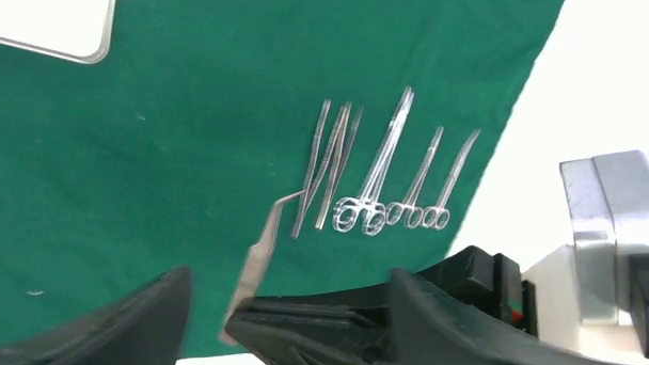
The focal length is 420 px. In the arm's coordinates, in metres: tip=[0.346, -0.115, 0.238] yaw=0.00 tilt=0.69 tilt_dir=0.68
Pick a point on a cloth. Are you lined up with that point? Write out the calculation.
Cloth: pixel (135, 164)
Going straight down, the gripper lands at: (145, 135)
Error right in the image ≈ -0.012 m
Error up in the image ≈ -0.021 m
Image right, in the arm's axes = (cos(yaw), sin(yaw)) = (cos(0.00), sin(0.00)) = (1.000, 0.000)
Image up, in the arm's axes = (-sin(yaw), cos(yaw)) = (0.000, 1.000)
Move = error right × image right + error up × image up = -0.012 × (1.000, 0.000) + (-0.021) × (0.000, 1.000) = (-0.012, -0.021) m
Target = tip + move = (0.346, -0.115) + (-0.012, -0.021) = (0.334, -0.136) m
Length of the move = √((-0.012)² + (-0.021)²) = 0.024 m
Lined up (within 0.02 m)? 0.024 ≥ 0.02, so no
